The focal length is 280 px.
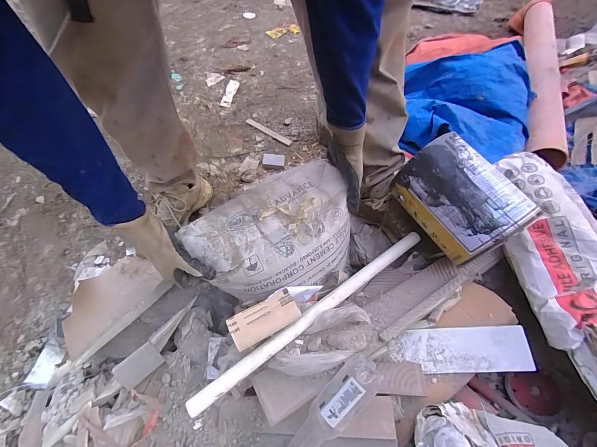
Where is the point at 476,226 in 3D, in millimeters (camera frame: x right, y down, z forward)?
(293, 5, 454)

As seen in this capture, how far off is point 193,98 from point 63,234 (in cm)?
69.9

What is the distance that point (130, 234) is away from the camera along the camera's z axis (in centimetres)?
40.3

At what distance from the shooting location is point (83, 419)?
0.470m

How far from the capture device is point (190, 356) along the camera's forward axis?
1.823ft

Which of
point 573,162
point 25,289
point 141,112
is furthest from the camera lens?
point 573,162

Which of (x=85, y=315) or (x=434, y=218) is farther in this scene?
(x=85, y=315)

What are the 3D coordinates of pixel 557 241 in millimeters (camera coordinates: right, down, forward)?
(481, 34, 512)

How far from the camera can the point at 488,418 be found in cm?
41.2

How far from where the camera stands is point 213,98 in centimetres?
117.2

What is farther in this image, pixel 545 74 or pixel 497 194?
pixel 545 74

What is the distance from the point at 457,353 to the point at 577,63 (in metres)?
1.449

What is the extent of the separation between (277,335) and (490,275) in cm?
50.5

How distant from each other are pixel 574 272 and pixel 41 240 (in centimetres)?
125.8

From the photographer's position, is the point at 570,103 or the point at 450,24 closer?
the point at 570,103

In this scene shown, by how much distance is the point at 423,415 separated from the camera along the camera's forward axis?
16.03 inches

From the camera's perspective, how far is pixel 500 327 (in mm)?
493

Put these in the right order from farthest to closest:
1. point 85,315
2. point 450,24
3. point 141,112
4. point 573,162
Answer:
1. point 450,24
2. point 573,162
3. point 85,315
4. point 141,112

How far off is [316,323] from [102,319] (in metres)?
0.487

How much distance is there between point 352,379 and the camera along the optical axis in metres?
0.390

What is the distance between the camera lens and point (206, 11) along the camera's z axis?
158.8cm

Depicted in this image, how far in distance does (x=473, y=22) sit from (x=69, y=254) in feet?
7.274

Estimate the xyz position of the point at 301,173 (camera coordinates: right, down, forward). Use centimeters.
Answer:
(0.7, -10.8, 59.6)
